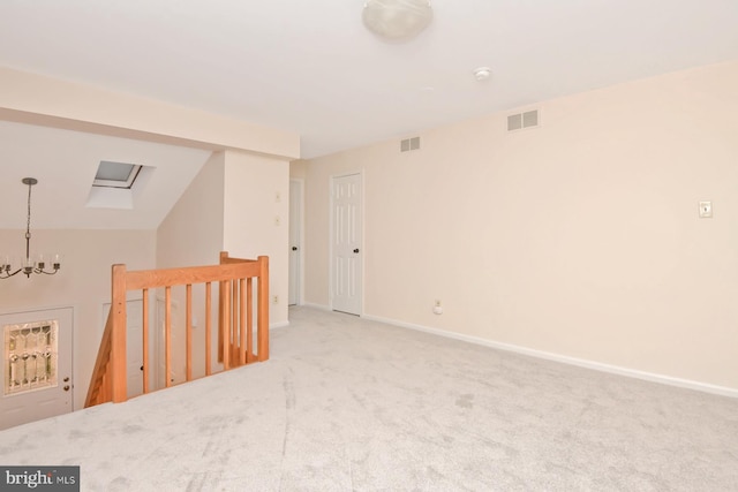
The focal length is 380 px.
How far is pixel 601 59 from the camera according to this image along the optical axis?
256cm

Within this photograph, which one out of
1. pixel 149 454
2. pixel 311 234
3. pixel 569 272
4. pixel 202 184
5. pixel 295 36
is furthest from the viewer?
pixel 311 234

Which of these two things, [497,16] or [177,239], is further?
[177,239]

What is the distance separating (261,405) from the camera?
239cm

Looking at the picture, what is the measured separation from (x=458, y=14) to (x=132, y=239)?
508 cm

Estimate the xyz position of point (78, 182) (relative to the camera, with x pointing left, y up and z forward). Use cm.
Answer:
(301, 66, 392)

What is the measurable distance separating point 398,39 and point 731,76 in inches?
91.0

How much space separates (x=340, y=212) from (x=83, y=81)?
3113 mm

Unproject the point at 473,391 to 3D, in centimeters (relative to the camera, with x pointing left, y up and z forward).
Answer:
(-73, -102, 265)

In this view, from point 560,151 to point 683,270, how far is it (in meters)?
1.28

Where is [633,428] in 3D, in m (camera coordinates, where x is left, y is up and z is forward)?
(-1.51, -1.04, 2.15)

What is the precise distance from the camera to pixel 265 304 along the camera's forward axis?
3.17 meters

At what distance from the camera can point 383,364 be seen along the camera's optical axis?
3176mm

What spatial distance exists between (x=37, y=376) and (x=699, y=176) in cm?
724

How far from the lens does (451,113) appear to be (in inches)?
145

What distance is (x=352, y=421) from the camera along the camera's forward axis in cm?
219

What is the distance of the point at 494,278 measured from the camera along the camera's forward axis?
12.2 feet

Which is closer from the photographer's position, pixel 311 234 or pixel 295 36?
pixel 295 36

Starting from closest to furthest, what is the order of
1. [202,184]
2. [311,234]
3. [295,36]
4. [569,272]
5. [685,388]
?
[295,36] → [685,388] → [569,272] → [202,184] → [311,234]

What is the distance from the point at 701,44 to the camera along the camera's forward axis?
7.72ft

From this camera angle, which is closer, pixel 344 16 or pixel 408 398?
pixel 344 16

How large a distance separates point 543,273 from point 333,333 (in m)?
2.23

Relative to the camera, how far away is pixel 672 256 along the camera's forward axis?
9.14 feet
